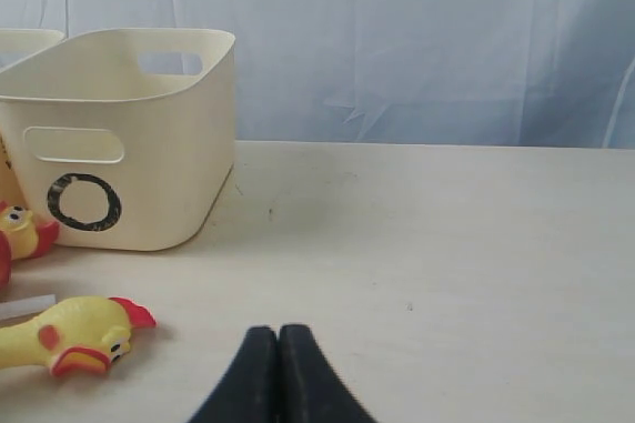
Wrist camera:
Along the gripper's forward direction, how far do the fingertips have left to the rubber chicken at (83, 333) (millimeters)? 202 millimeters
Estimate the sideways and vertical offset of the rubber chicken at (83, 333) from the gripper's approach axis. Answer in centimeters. left by 12.1 centimeters / down by 11.9 centimeters
